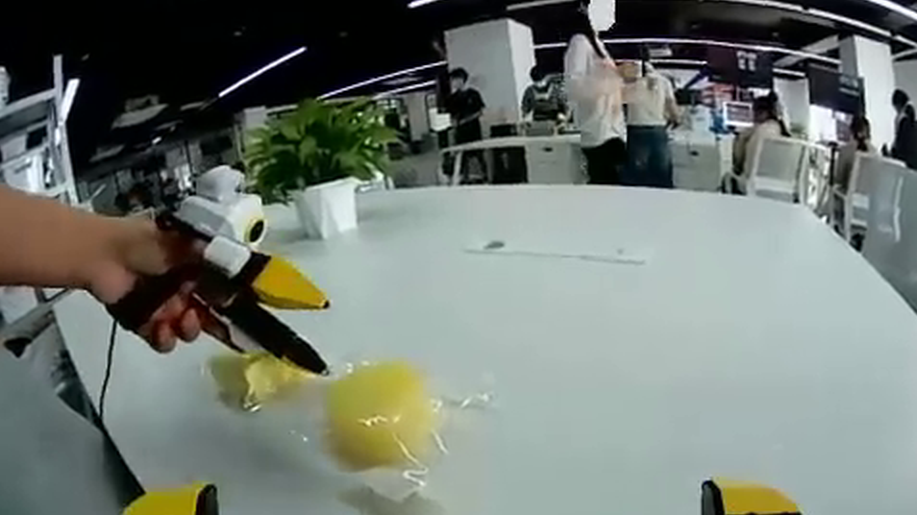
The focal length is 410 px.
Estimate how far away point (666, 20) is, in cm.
382.3
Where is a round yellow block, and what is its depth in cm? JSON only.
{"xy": [383, 414], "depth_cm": 26.4}
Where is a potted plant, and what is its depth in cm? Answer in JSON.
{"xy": [310, 156], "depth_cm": 78.2}
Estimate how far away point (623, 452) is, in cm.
24.5
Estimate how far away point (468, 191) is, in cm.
123.5
